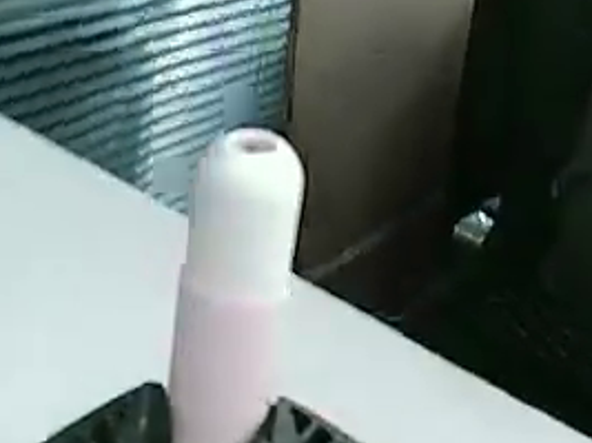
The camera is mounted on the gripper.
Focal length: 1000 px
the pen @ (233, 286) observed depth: 0.130 meters
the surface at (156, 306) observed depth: 0.531 meters
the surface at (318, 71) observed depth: 1.237 meters
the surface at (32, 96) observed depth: 0.961 meters
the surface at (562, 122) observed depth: 0.782 meters
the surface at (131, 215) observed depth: 0.602 meters
